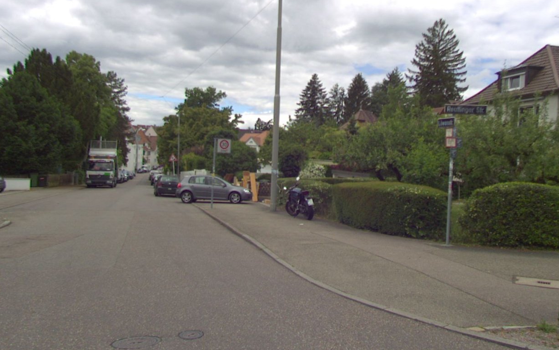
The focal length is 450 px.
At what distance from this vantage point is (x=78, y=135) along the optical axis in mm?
37068

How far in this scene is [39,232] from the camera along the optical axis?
10392 mm

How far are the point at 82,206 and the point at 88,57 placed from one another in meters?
59.8

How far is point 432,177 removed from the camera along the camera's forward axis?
1416cm

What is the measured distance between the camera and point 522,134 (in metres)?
11.4

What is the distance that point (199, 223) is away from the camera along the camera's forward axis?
1367cm

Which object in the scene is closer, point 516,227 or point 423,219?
point 516,227

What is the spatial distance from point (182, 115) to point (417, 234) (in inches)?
2406

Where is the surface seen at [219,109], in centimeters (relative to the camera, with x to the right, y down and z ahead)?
(-1027, -1082, 7647)

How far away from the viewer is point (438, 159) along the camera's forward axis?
14079mm

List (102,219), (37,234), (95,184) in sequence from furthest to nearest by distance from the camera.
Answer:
(95,184), (102,219), (37,234)

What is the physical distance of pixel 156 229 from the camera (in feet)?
38.3

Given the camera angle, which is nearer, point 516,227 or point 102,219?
point 516,227

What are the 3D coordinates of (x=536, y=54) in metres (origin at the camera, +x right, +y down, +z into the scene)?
(19.32, -8.78, 33.81)

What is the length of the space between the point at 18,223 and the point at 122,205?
790 centimetres

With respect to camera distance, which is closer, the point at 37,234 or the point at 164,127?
the point at 37,234

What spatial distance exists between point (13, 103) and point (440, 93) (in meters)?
65.2

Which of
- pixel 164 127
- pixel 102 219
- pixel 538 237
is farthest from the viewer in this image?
pixel 164 127

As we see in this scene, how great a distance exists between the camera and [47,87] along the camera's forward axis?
134 ft

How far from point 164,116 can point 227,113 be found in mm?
9157

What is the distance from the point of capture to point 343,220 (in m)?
14.0

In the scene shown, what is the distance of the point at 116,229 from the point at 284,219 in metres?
5.33

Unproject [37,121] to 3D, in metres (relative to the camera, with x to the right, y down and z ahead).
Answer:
(-17.79, -3.79, 33.16)
